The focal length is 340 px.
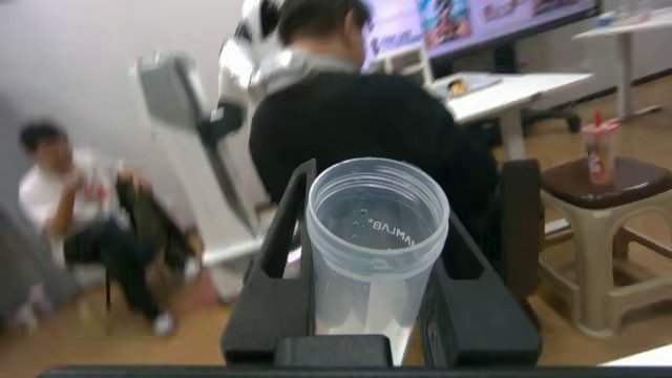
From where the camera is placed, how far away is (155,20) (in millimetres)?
2568

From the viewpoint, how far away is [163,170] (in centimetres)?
291.1

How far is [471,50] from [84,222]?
2.802 m

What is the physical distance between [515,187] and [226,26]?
256.6 cm

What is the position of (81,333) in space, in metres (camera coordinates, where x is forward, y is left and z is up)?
(2.079, 1.541, -0.903)

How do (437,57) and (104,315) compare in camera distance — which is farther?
(437,57)

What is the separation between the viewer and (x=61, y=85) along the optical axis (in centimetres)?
261.6

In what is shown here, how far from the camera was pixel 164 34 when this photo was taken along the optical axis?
2604 mm

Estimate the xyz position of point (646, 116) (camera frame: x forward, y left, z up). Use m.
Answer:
(2.434, -2.295, 0.520)

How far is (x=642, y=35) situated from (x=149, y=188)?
4.215m

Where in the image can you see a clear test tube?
(374, 261)

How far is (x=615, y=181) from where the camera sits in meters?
1.004

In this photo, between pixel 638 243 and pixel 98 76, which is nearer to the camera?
pixel 638 243

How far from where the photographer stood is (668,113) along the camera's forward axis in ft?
7.760

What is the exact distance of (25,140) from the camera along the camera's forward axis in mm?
1628

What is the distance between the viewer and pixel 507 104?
50.12 inches

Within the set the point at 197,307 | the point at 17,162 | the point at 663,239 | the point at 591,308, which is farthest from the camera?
the point at 17,162

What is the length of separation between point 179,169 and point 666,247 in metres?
2.018
